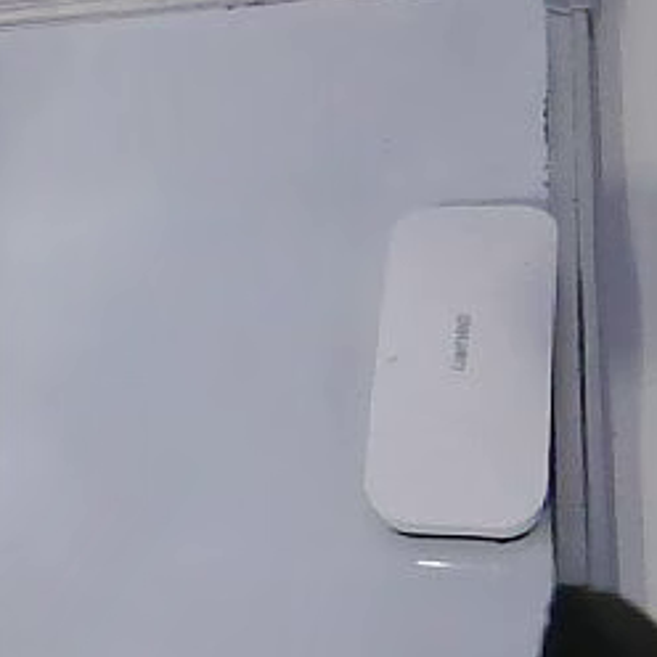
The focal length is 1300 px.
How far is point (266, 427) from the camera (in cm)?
49.3
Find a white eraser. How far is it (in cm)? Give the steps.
Position in the image: (462, 388)
Endpoints: (378, 363), (550, 375)
Apparent size = √((550 - 378)² + (375 - 363)²) = 172 px
Physical size ≈ 5.9 cm
Depth = focal length × physical size / apparent size = 1300 × 5.9 / 172 = 44.6 cm
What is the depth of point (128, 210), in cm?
56.0
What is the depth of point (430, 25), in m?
0.57
